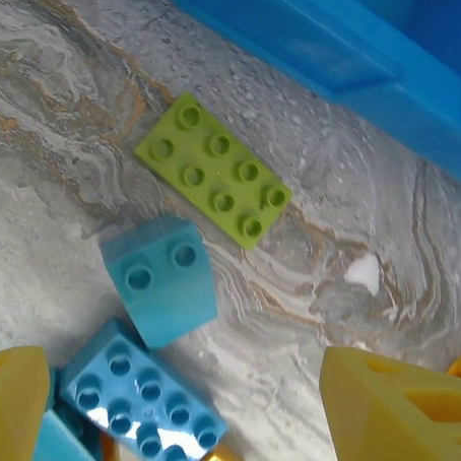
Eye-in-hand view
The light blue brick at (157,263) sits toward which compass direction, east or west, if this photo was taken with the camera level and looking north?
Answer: West.
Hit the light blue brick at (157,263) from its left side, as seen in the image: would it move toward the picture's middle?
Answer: Yes.
